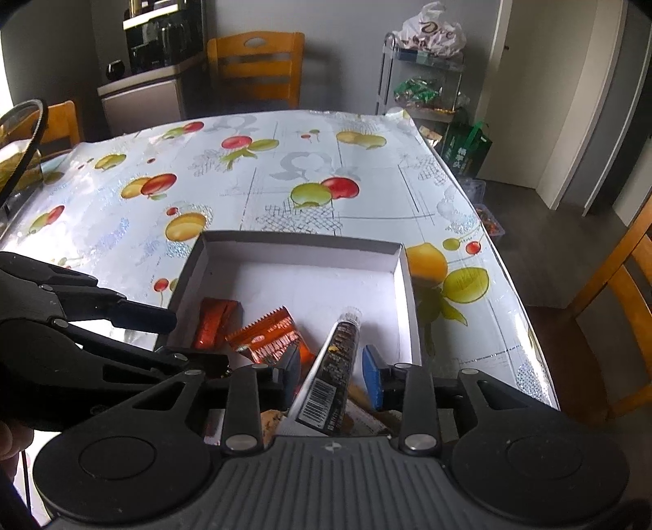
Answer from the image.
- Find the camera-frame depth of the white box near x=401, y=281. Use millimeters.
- Roughly 267mm.
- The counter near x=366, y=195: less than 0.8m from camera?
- Yes.
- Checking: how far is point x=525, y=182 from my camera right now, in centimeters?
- The camera is 187.6cm from point x=525, y=182.
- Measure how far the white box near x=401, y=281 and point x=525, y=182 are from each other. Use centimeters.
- Just about 225.2cm.
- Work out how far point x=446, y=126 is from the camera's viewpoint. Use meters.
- 1.251m, roughly.
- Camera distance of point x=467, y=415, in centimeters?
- Approximately 6.9cm.
